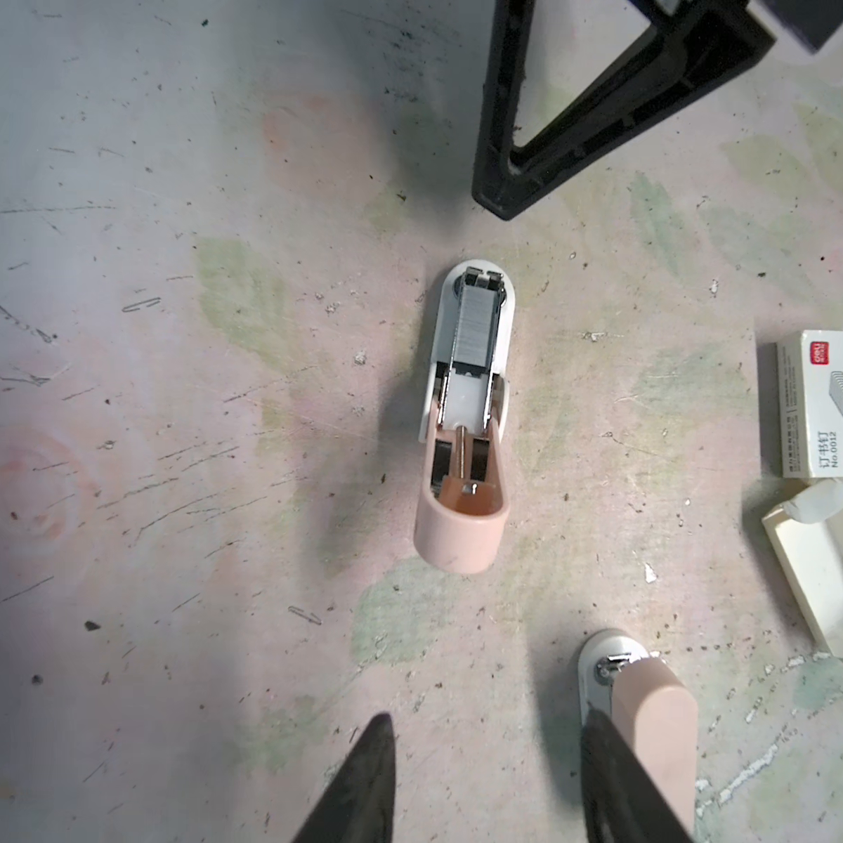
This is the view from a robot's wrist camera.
In this image, the white staple carton @ (824,404) sits on the gripper's right.
The camera sees the white staple carton @ (824,404) at a depth of nineteen centimetres.
